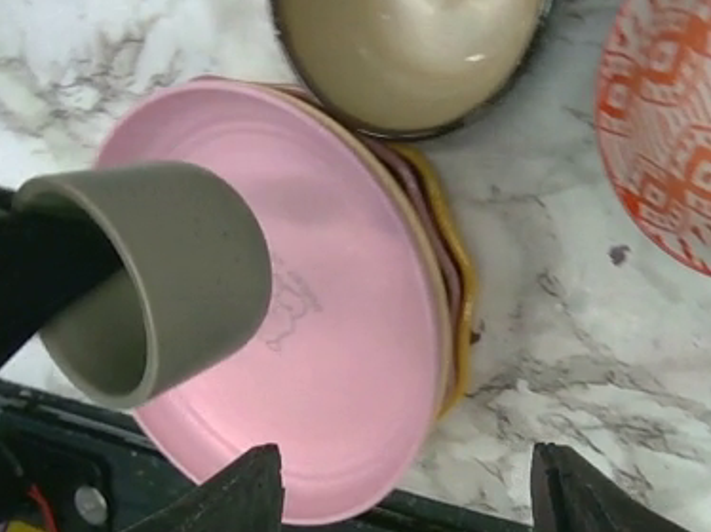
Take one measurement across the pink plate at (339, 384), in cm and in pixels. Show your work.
True size: about 19.0 cm
Opposite edges: (248, 86), (315, 523)
Size in the image = sqrt((315 - 248)^2 + (523 - 86)^2) = 442 px
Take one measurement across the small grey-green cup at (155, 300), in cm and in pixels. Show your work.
True size: about 6.1 cm
Opposite edges: (128, 166), (173, 386)
Size in the image = sqrt((173 - 128)^2 + (386 - 166)^2) = 225 px
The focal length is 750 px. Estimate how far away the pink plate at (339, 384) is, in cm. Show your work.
Depth = focal length * true size / size in the image = 750 * 19.0 / 442 = 32.2 cm
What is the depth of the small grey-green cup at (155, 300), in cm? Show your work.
Depth = focal length * true size / size in the image = 750 * 6.1 / 225 = 20.3 cm
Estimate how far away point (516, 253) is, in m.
0.333
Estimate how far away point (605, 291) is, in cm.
32.1
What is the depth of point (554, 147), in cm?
31.2
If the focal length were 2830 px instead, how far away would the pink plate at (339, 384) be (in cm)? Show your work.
Depth = focal length * true size / size in the image = 2830 * 19.0 / 442 = 121.7 cm
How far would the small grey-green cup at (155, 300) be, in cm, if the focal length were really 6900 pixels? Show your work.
Depth = focal length * true size / size in the image = 6900 * 6.1 / 225 = 187.1 cm
